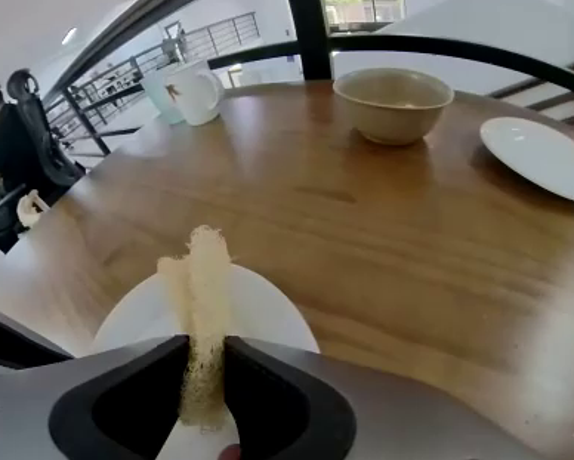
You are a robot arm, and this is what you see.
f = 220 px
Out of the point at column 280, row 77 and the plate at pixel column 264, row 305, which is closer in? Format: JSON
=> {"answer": "plate at pixel column 264, row 305"}
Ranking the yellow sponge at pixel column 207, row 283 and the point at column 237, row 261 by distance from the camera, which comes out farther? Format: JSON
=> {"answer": "point at column 237, row 261"}
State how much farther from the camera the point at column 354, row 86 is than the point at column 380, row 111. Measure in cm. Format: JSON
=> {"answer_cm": 5.0}
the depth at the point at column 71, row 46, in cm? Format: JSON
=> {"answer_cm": 211.9}
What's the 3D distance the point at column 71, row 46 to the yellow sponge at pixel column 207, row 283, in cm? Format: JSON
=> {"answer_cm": 538.5}
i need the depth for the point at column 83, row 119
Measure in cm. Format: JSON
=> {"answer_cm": 89.4}
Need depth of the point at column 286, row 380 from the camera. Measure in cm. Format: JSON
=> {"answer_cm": 6.9}
